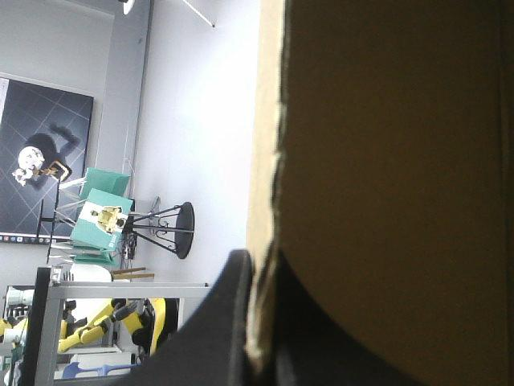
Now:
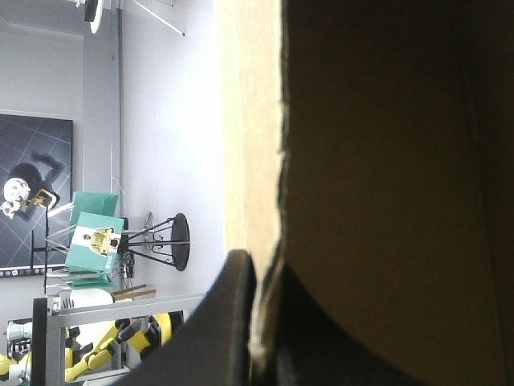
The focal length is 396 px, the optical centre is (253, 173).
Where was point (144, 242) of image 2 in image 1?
[148, 226]
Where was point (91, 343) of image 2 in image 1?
[85, 318]
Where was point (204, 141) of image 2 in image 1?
[220, 134]
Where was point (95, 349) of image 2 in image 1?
[89, 324]
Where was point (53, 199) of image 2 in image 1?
[65, 172]
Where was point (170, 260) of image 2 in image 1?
[172, 247]
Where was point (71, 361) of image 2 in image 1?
[65, 333]
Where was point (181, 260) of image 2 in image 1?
[183, 249]
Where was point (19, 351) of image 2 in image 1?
[15, 316]
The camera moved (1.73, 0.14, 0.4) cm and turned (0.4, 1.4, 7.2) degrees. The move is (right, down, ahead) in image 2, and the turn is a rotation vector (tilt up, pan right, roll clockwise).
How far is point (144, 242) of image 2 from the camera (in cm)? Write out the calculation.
In image 1: (148, 226)
Lens distortion: small
Corrected for the turn = (148, 226) rotated by (-0.4, -1.4, -7.2) degrees = (145, 243)
Shift in x = 145 - 144 = 1 px, too small to triangulate
Estimated depth: about 357.2 cm
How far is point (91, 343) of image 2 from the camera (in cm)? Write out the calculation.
In image 1: (85, 318)
Lens distortion: small
Corrected for the turn = (85, 318) rotated by (-0.4, -1.4, -7.2) degrees = (93, 343)
Shift in x = 93 - 91 = 2 px, too small to triangulate
Estimated depth: about 322.9 cm
